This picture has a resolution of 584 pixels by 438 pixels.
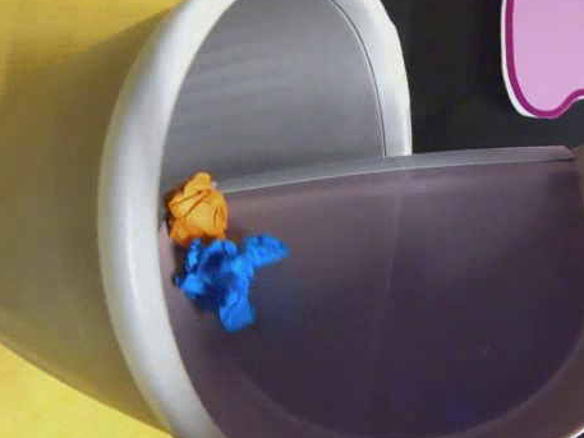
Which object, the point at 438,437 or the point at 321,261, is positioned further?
the point at 321,261

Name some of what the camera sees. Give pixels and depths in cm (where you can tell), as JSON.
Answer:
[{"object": "white garbage bin", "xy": [252, 65]}, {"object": "lilac dustpan", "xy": [432, 318], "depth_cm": 14.3}, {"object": "orange paper ball", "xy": [198, 207]}, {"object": "blue paper scrap", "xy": [220, 273]}]

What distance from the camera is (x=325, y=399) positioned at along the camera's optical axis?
0.14 m

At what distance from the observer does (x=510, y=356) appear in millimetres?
126

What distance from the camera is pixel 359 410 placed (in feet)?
0.44

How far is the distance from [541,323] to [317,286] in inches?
3.58

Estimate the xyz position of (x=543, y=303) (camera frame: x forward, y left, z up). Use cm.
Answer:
(13.1, -9.5, -3.5)

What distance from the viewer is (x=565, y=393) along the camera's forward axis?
0.10 metres

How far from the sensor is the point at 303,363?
15.0cm

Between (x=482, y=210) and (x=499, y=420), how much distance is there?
9.6 centimetres

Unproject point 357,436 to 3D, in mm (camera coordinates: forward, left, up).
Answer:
(128, -20, -89)

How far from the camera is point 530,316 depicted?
131 mm

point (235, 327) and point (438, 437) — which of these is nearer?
point (438, 437)

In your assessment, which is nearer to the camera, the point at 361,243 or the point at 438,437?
the point at 438,437

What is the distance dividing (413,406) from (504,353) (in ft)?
0.14

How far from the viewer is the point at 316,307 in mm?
160

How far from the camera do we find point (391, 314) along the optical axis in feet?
0.49

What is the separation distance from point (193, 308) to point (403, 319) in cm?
8.9
